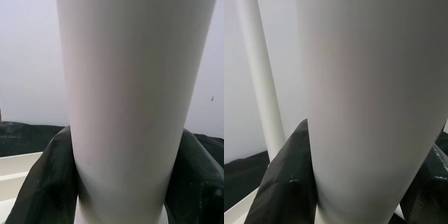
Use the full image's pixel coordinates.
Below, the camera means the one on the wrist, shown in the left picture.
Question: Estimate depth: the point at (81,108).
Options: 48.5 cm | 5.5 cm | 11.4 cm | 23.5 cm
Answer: 5.5 cm

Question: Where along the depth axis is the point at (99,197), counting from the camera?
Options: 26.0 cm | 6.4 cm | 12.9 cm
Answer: 6.4 cm

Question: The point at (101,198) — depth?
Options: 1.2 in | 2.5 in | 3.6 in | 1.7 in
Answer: 2.5 in

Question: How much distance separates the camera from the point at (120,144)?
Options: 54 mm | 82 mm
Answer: 54 mm

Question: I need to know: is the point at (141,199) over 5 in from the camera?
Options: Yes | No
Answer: No

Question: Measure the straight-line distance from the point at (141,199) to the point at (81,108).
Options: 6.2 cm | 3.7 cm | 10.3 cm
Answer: 3.7 cm

